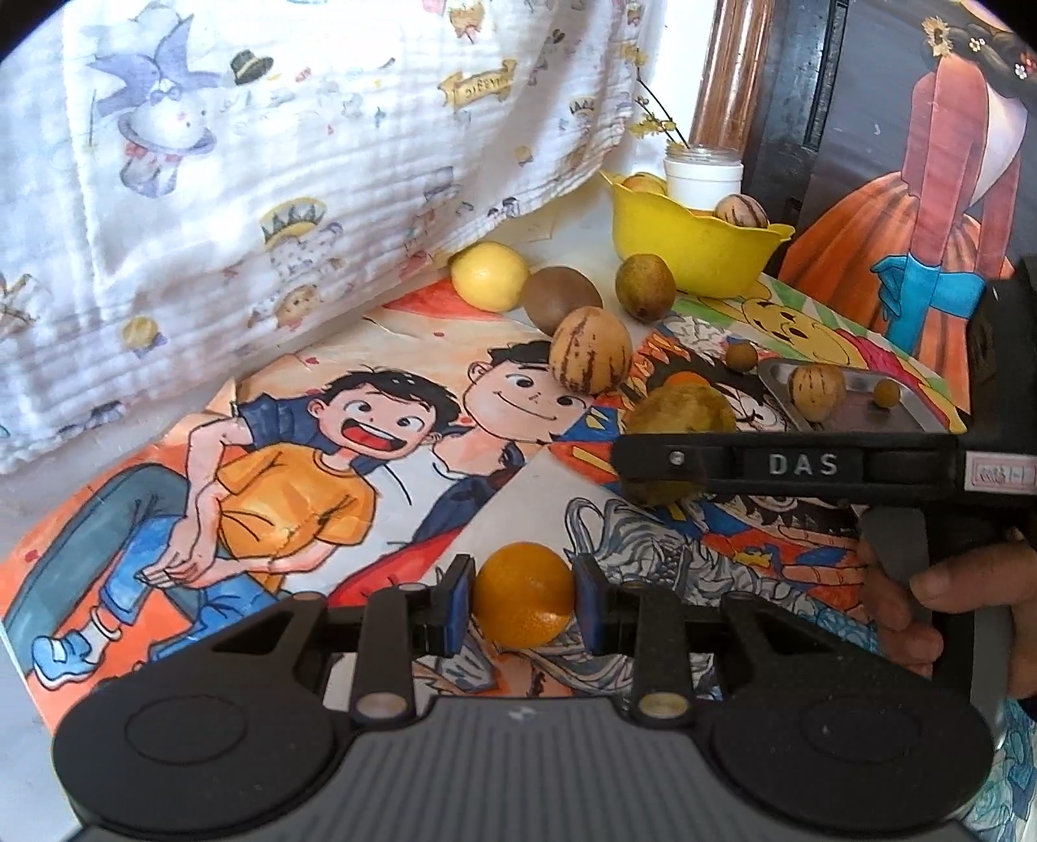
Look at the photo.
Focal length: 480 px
the striped melon seen at <592, 349> est. width - 1.9 inches
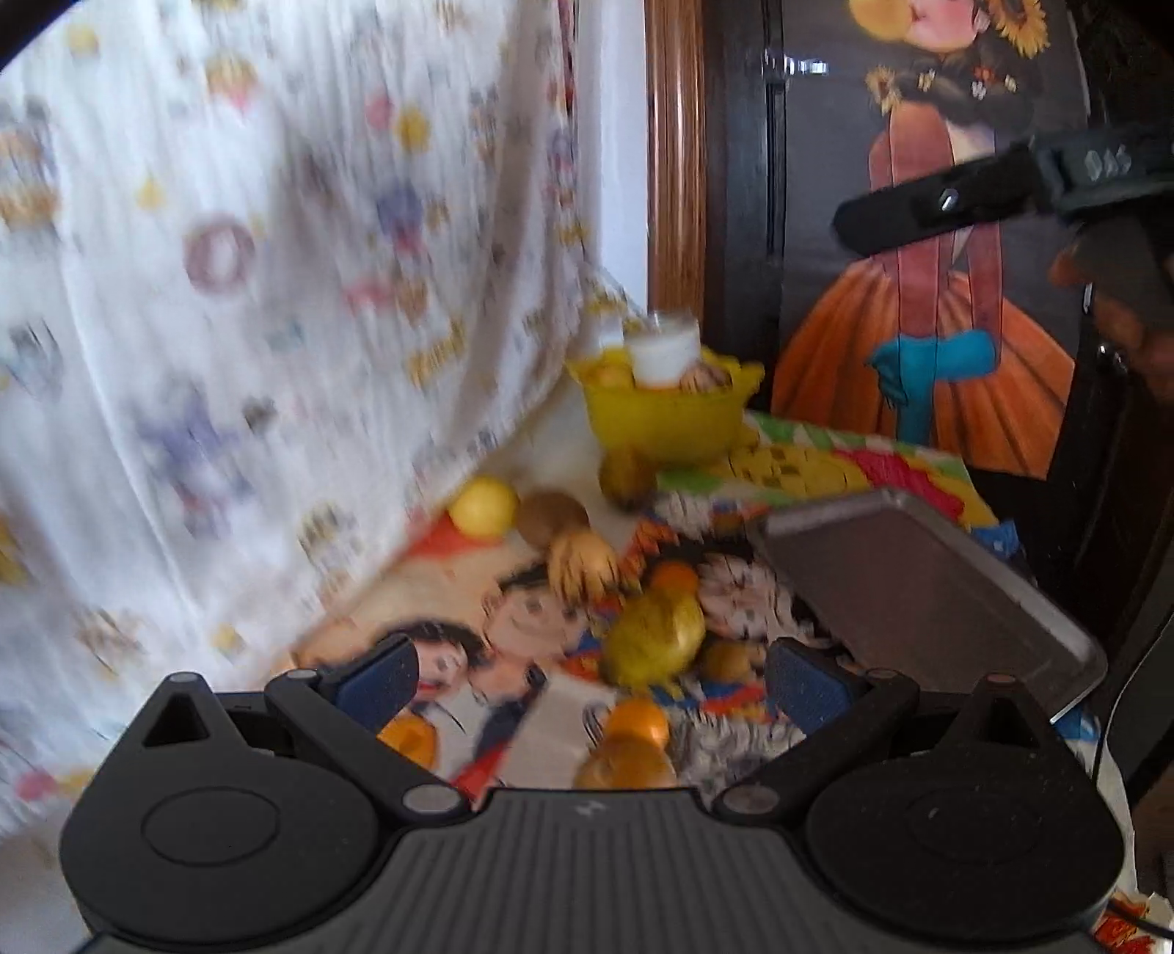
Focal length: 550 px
the lemon seen at <483, 511> est. width - 1.9 inches
